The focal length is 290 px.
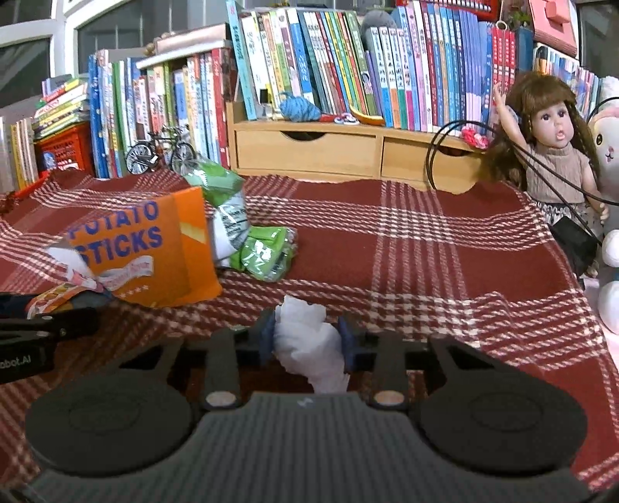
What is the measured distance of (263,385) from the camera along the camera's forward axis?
0.151m

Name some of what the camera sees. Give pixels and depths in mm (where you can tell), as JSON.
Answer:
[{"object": "crumpled white tissue", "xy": [310, 344], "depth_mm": 115}, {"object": "doll", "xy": [553, 143]}]

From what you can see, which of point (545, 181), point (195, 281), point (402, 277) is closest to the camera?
point (195, 281)

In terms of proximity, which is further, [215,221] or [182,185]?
[182,185]

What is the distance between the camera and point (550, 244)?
23.8 centimetres

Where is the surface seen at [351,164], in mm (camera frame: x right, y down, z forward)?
(71, -133, 446)

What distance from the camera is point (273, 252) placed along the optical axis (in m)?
0.221

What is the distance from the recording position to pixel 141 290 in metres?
0.172

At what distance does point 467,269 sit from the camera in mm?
238

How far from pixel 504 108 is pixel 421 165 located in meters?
0.168

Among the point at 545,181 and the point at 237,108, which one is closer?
the point at 545,181

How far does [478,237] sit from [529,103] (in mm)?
198

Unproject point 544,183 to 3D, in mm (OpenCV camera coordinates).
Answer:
(322, -87, 285)

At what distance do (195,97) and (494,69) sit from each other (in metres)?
0.539

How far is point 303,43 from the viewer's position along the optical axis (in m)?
0.415

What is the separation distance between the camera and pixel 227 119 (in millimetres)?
454

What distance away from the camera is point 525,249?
0.818ft

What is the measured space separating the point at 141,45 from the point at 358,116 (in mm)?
773
